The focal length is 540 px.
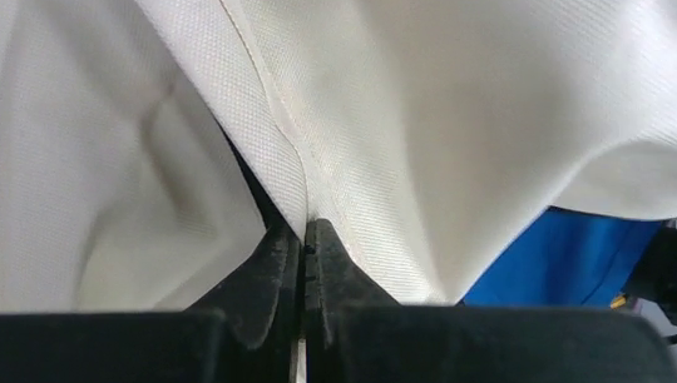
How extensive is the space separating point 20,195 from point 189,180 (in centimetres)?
6.4

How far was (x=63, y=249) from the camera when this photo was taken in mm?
205

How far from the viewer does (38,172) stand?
200 millimetres

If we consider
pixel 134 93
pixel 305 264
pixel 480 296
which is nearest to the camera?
pixel 305 264

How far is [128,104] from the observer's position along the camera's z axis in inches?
8.08

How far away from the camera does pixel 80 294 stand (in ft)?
0.69

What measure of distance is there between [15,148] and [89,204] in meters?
0.04

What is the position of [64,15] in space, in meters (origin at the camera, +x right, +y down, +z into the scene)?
(-0.102, -0.066, 0.193)

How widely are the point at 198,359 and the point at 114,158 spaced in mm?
189

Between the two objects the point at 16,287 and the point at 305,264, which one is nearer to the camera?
the point at 305,264

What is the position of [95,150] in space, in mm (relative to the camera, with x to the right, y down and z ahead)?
(-94, -16, 204)

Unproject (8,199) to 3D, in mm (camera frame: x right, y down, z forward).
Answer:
(-127, 3, 200)

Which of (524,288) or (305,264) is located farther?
(524,288)

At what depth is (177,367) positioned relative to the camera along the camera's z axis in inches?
1.29

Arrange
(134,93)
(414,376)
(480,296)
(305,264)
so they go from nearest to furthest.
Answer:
(414,376)
(305,264)
(134,93)
(480,296)

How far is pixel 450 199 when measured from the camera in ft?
0.63

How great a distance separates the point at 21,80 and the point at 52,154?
30mm

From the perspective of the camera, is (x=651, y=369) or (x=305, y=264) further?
(x=305, y=264)

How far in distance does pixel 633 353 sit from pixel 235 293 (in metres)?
0.07

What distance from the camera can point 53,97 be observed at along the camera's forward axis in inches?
7.82

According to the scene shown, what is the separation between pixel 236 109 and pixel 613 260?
1.283ft

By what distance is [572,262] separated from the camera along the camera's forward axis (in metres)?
0.44

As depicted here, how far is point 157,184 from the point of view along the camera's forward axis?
0.699 feet
